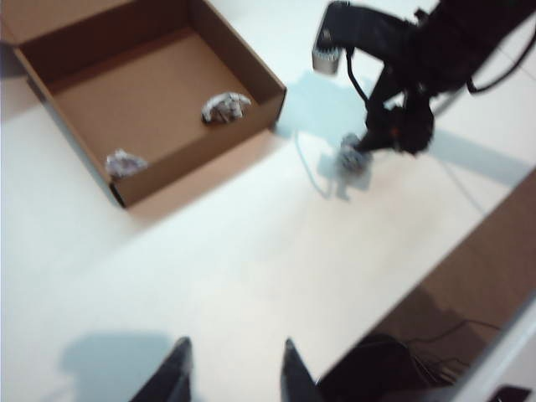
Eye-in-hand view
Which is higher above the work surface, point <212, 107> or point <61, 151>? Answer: Point <212, 107>
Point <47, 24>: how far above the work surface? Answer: 6.2 centimeters
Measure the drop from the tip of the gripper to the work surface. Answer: 28.3 centimeters
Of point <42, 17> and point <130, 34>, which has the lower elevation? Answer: Point <130, 34>
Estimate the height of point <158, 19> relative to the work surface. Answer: 2.6 centimeters
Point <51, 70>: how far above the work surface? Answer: 1.6 centimeters
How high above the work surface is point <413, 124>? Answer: 14.4 centimeters
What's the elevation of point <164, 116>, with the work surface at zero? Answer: 0.0 centimeters
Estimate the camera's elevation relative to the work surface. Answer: 38.6 centimeters
